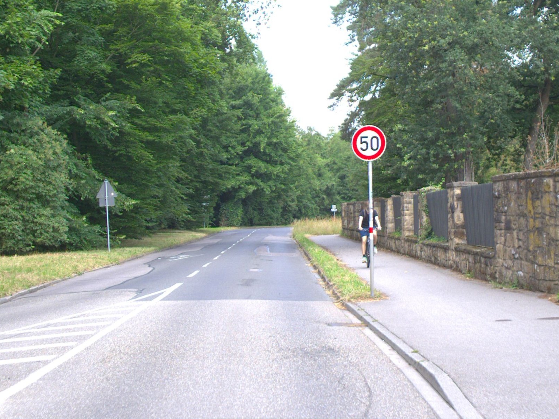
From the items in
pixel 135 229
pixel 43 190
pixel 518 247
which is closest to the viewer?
pixel 518 247

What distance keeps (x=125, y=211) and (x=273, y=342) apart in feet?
129

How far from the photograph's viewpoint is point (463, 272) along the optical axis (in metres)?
26.0

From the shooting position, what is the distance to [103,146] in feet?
176

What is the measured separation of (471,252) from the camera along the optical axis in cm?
2655

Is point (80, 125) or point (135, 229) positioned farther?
point (135, 229)

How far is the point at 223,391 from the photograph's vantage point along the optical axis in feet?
31.1

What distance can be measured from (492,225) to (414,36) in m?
21.2

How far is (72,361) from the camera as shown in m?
11.5

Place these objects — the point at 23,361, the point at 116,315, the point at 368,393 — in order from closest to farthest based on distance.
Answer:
the point at 368,393 < the point at 23,361 < the point at 116,315

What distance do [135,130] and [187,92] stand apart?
215 inches

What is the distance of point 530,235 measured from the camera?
20.6 metres

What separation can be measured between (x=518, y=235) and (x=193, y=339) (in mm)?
9383

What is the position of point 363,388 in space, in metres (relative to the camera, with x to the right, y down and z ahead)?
(0.68, 1.44, 9.70)

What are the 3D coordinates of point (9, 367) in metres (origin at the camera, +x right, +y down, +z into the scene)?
(-2.50, 1.45, 11.04)

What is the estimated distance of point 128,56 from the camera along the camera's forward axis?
201 ft

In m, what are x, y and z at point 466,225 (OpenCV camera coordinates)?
(4.28, 0.36, 27.52)

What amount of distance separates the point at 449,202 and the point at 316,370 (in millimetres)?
21421

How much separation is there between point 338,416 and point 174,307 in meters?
10.1

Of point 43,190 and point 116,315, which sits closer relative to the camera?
point 116,315

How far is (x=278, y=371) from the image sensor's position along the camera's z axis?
35.3 ft

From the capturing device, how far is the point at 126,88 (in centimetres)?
5665

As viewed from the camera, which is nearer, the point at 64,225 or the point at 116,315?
the point at 116,315
